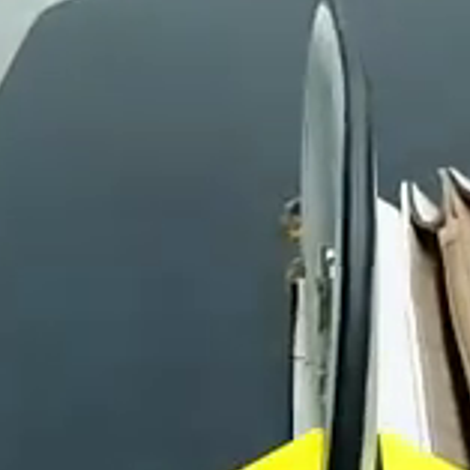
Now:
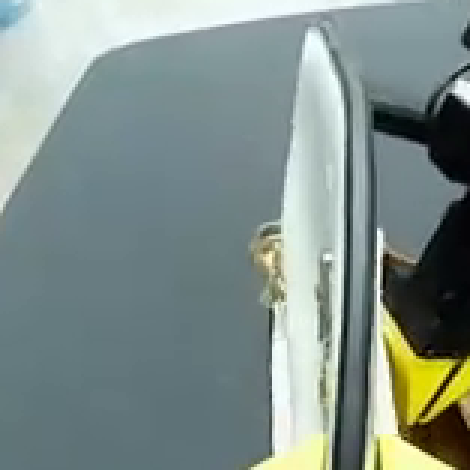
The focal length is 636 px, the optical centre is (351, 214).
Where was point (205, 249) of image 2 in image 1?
[179, 198]
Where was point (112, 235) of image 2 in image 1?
[76, 191]
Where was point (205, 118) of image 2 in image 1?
[163, 65]
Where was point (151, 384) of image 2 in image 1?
[137, 345]
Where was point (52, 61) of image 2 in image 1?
out of view
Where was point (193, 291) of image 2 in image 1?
[171, 243]
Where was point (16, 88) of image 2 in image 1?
out of view
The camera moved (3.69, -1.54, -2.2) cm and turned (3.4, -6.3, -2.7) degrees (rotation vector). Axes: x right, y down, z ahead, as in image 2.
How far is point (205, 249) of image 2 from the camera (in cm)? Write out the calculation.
Same point in image 1: (179, 198)
Lens distortion: small
With the camera's turn undone = (179, 198) rotated by (-3.4, 6.3, 2.7) degrees = (252, 229)
Shift in x = 252 − 205 = 47 px
Pixels from centre = 252 − 351 = -99 px
Depth = (focal length × move right − pixels from centre × move ahead) ÷ shift = (636 × 3.69 − (-99) × (-2.2)) ÷ 47 = (2346.84 − 217.8) ÷ 47 = 2129.04 ÷ 47 = 45.3 cm
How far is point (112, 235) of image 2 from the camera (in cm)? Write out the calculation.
Same point in image 1: (76, 191)
Lens distortion: too large to triangulate
Depth by eye ≈ 48.4 cm
